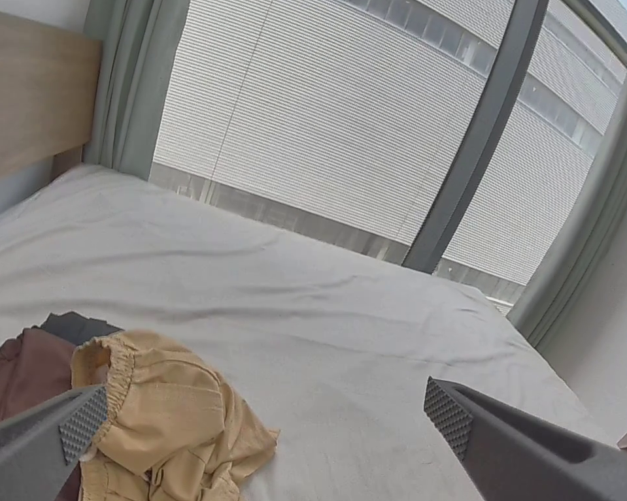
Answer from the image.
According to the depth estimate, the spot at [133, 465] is 0.30 meters from the camera.
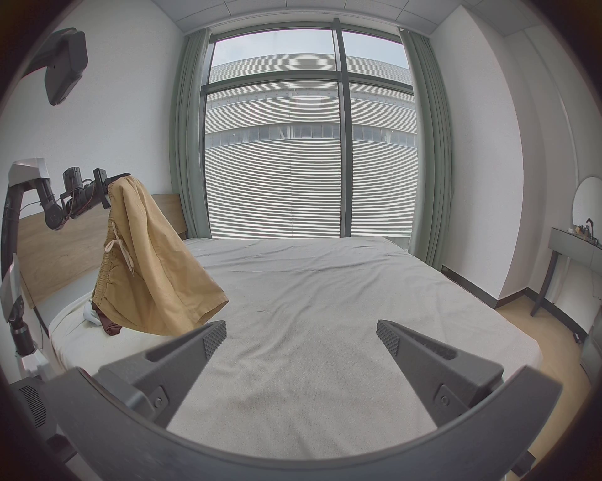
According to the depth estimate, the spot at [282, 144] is 1.41 meters from the camera.
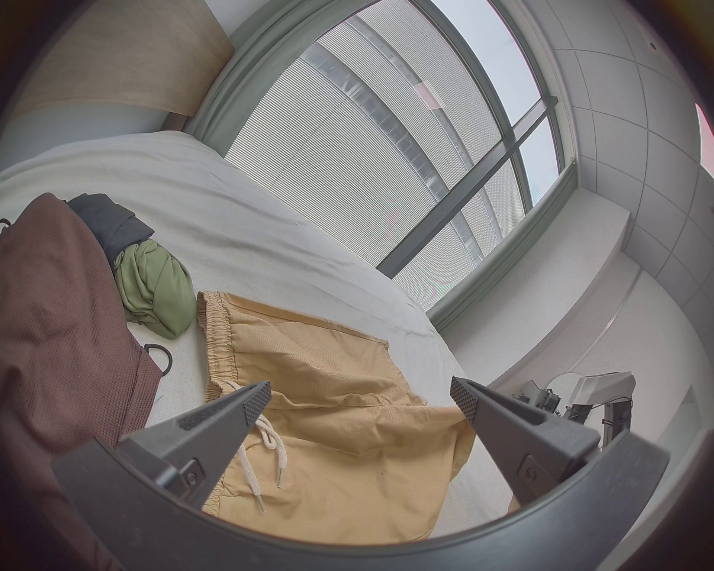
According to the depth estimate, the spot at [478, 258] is 1.74 meters from the camera.
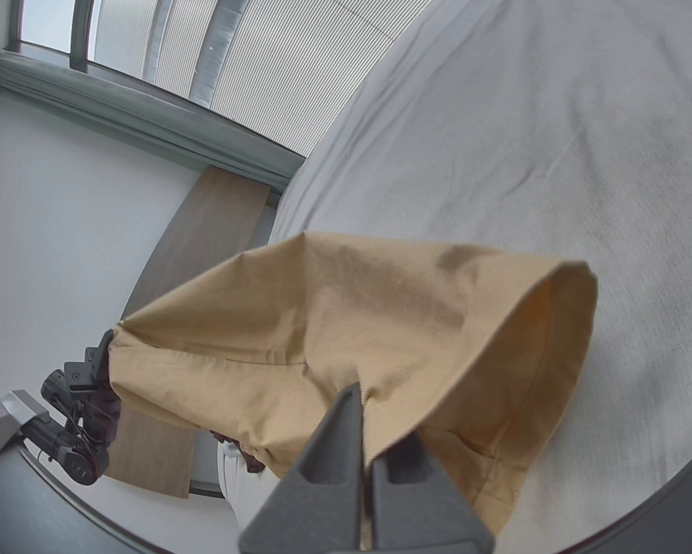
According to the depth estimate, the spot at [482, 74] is 0.21 meters from the camera.
